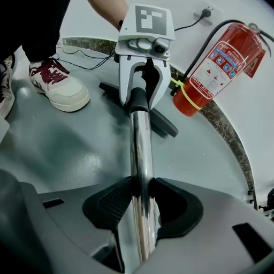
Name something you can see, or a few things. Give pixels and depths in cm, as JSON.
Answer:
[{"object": "thin shiny wand", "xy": [142, 144], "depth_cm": 10.6}]

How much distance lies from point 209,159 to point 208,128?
183 millimetres

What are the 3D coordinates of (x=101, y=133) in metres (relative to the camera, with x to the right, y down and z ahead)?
(-0.087, -0.010, 0.190)

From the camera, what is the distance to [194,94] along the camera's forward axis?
0.768ft

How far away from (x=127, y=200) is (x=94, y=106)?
0.237m

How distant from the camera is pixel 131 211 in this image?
14.1cm

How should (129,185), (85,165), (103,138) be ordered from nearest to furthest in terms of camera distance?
(129,185) < (85,165) < (103,138)

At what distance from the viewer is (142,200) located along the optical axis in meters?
0.085

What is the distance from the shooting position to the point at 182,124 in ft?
0.931

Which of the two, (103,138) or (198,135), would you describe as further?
(198,135)

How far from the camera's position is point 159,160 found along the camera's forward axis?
0.669 ft

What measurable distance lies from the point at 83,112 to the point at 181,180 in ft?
1.090

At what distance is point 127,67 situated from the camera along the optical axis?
0.120 meters

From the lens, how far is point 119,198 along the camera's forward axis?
0.077m

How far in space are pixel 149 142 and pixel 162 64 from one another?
0.539ft

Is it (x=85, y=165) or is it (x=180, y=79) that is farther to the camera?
(x=180, y=79)

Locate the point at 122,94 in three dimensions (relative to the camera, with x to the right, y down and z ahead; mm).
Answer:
(-27, -79, 139)

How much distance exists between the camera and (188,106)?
0.283 metres
